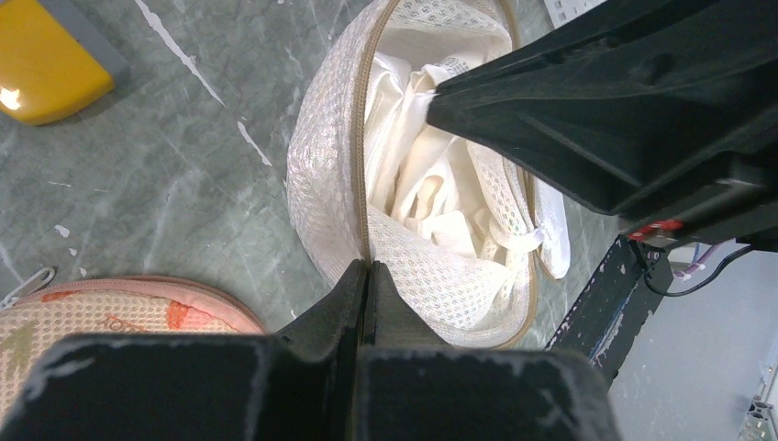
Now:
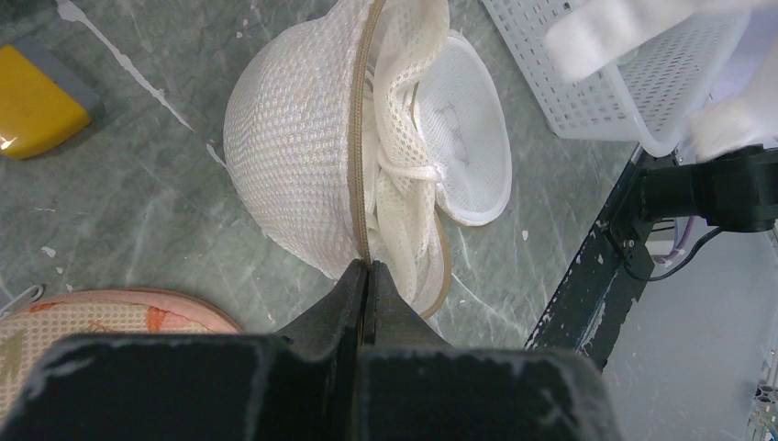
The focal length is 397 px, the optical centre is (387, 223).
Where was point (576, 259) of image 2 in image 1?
[600, 268]
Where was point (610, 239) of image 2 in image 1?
[635, 249]
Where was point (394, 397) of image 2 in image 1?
on the gripper
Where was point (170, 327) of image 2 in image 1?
[191, 324]
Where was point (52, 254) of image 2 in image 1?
[66, 233]
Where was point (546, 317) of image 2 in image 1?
[564, 325]
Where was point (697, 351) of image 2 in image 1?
[702, 366]
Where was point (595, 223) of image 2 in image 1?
[622, 232]
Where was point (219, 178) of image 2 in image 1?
[249, 161]
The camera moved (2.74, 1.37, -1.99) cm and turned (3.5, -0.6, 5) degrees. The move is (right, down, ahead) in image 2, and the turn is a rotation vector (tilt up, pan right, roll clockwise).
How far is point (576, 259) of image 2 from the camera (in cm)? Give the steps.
Same point in image 1: (600, 268)
Lens distortion: small
Corrected for the turn = (600, 268) rotated by (-3.5, 0.6, -5) degrees = (611, 274)
Parallax in x = 611 − 576 = 35 px
Pixels from centre = 611 − 387 = 224 px
Depth = (focal length × move right − pixels from centre × move ahead) / parallax = (397 × 2.74 − 224 × (-1.99)) / 35 = (1087.78 − (-445.76)) / 35 = 1533.54 / 35 = 43.8 cm
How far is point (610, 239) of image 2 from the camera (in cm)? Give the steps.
Same point in image 1: (635, 249)
Lens distortion: small
Corrected for the turn = (635, 249) rotated by (-3.5, 0.6, -5) degrees = (644, 252)
Parallax in x = 644 − 610 = 34 px
Pixels from centre = 644 − 387 = 257 px
Depth = (focal length × move right − pixels from centre × move ahead) / parallax = (397 × 2.74 − 257 × (-1.99)) / 34 = (1087.78 − (-511.43)) / 34 = 1599.21 / 34 = 47.0 cm
